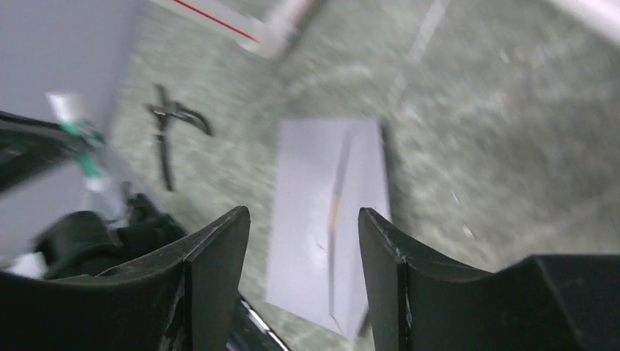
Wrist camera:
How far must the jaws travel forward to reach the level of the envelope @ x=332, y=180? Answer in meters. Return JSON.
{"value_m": 0.128}
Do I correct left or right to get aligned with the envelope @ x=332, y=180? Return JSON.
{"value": "right"}
